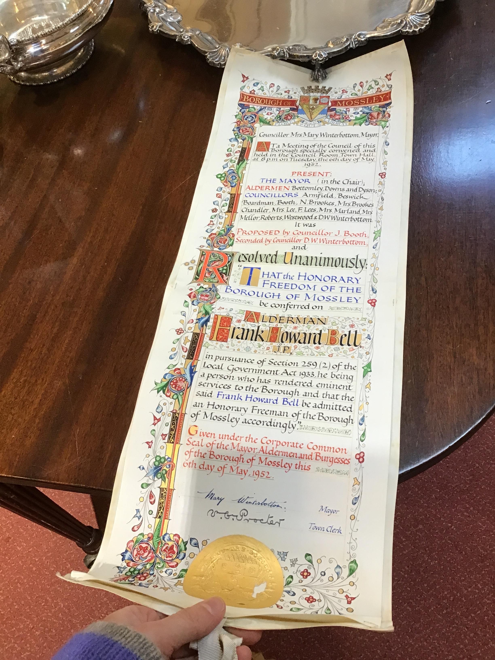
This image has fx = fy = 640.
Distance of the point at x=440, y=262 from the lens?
Roughly 0.563 m

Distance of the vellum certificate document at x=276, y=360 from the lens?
Roughly 0.540 m

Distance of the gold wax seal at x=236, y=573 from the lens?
Roughly 0.486 m

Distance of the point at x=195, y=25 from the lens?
Roughly 0.737 m

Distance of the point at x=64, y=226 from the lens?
Roughly 0.629 m

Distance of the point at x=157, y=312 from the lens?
Roughly 0.573 m

